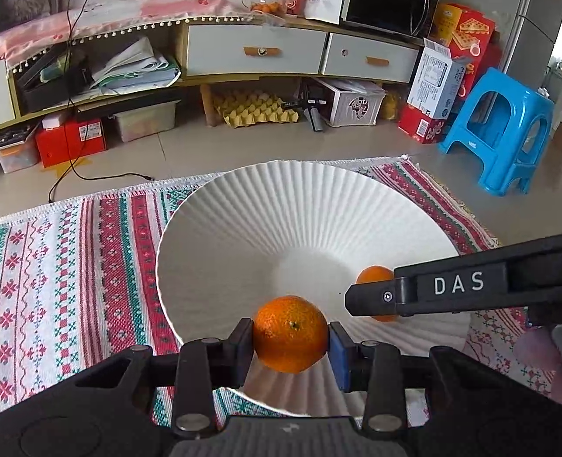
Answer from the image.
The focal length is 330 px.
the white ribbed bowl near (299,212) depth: 0.27m
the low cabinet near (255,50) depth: 0.93m
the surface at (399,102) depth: 1.34m
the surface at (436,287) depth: 0.10m
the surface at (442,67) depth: 1.08m
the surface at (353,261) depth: 0.25m
